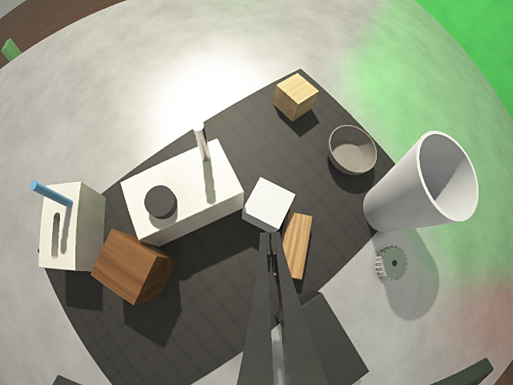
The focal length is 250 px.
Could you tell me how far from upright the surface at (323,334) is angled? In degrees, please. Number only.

90

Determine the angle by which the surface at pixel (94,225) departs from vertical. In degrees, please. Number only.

0

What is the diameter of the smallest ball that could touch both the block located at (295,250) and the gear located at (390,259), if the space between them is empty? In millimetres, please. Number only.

86

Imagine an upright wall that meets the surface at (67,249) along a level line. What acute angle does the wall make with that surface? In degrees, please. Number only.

90

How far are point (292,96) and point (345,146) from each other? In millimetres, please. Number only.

86

